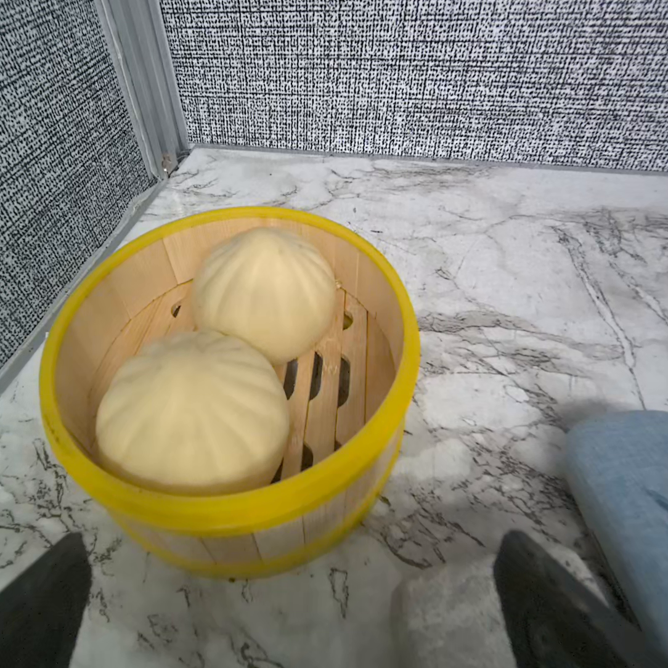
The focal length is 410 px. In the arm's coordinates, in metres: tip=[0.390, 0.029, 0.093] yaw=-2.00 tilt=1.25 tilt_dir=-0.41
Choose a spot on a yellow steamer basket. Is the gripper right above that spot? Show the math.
Yellow steamer basket: at (228, 512)
Going straight down, the gripper lands at: (291, 628)
Error right in the image ≈ -0.017 m
Error up in the image ≈ 0.018 m
Image right, in the arm's axes = (cos(yaw), sin(yaw)) = (cos(-2.00), sin(-2.00)) = (-0.416, -0.909)
Image up, in the arm's axes = (-sin(yaw), cos(yaw)) = (0.909, -0.416)
Move = error right × image right + error up × image up = -0.017 × (-0.416, -0.909) + 0.018 × (0.909, -0.416) = (0.023, 0.008) m
Target = tip + move = (0.390, 0.029) + (0.023, 0.008) = (0.413, 0.037) m
Distance to move = √(0.023² + 0.008²) = 0.024 m
Lined up (within 0.02 m)? 0.024 ≥ 0.02, so no
